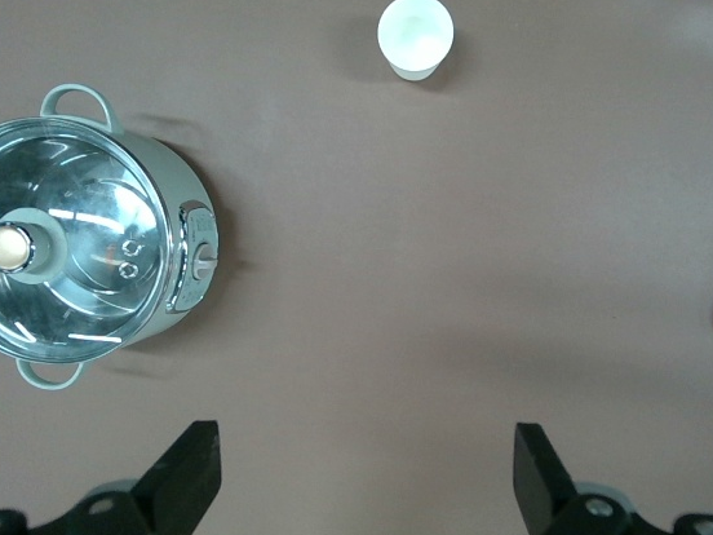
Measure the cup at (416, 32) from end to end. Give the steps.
True size ≈ 7.8 cm
Edges: (389, 61), (443, 6)
Size in the image = √((443 - 389)² + (61 - 6)²) = 77 px
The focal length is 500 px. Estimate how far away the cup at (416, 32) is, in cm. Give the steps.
Distance from the camera = focal length · true size / size in the image = 500 · 7.8 / 77 = 50.6 cm
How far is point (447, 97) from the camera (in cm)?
59.8
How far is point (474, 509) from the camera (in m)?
0.648
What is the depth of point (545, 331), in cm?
62.4
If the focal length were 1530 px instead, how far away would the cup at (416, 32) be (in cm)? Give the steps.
Distance from the camera = focal length · true size / size in the image = 1530 · 7.8 / 77 = 155.0 cm
